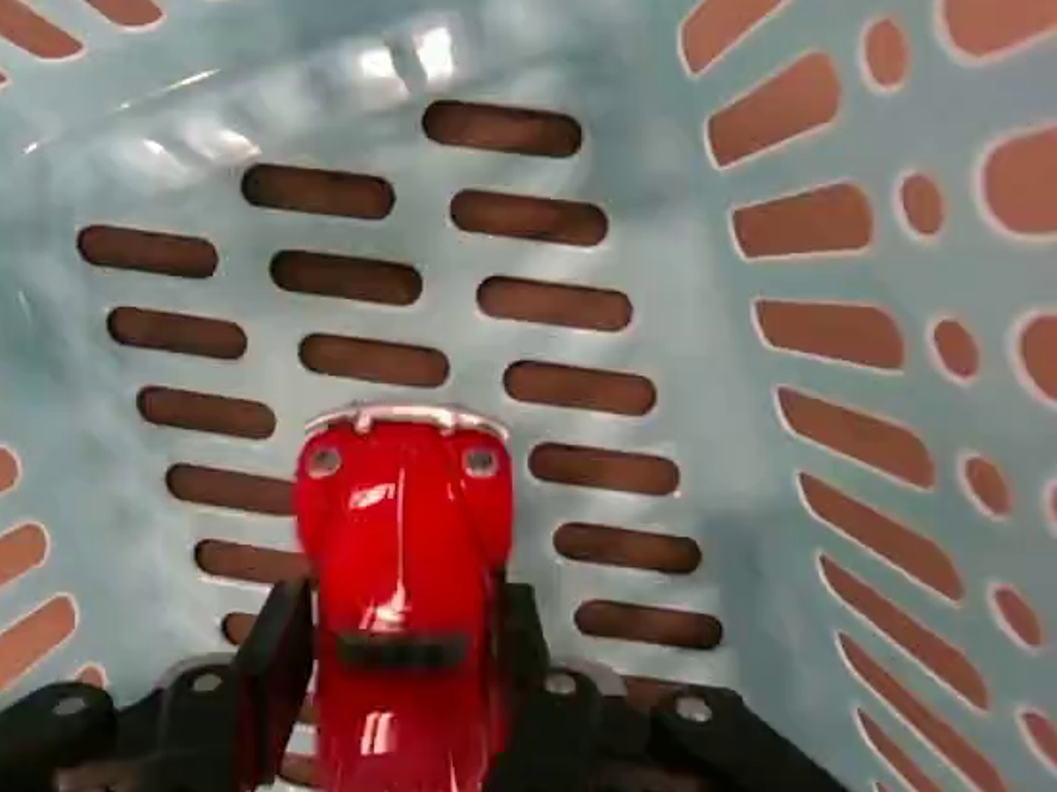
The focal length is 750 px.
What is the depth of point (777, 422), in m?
0.17
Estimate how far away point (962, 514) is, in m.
0.11
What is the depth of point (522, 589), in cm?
14.1
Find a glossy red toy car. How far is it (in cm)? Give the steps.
Location: (401, 484)
Edge pixels: (317, 613), (492, 613)
Size in the image = 492 - 317 = 175 px
Actual size ≈ 3.1 cm
Depth = focal length · actual size / size in the image = 750 · 3.1 / 175 = 13.3 cm
